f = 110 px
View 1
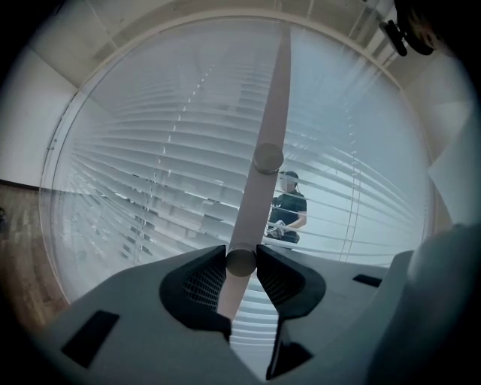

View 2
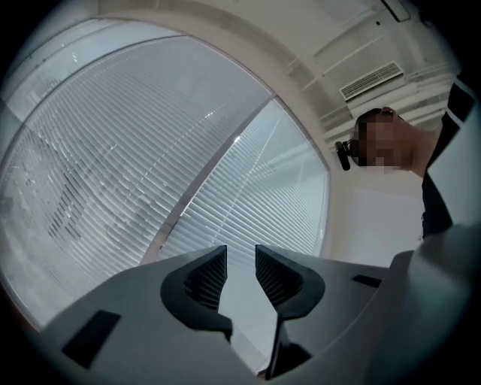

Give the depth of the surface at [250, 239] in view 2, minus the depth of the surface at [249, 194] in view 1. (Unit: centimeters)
36.4

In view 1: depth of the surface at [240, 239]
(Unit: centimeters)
10.1

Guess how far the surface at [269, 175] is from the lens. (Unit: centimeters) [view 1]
10.5

